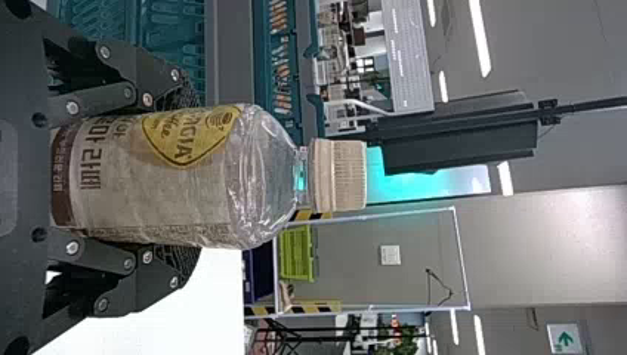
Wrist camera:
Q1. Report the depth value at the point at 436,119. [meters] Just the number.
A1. 1.52

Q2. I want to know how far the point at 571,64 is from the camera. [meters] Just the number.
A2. 2.52

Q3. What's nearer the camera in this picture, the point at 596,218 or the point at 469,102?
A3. point at 469,102

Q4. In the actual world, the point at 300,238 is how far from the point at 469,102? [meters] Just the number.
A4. 1.20

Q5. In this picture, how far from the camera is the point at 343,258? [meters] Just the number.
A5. 2.23

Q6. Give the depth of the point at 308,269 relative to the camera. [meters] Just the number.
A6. 1.90

